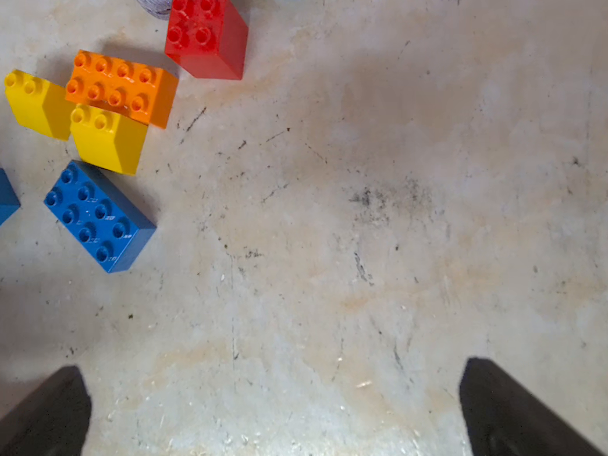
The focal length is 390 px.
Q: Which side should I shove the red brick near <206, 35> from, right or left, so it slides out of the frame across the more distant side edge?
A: left
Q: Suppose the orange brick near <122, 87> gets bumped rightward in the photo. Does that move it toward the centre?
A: yes
